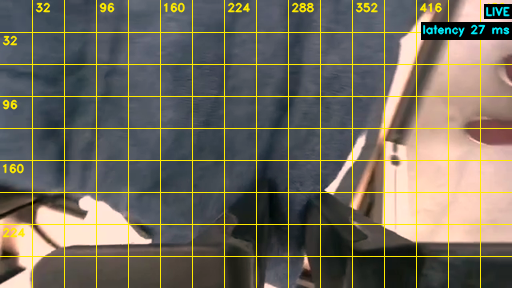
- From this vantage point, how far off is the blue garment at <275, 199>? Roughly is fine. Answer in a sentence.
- It's about 10cm away.
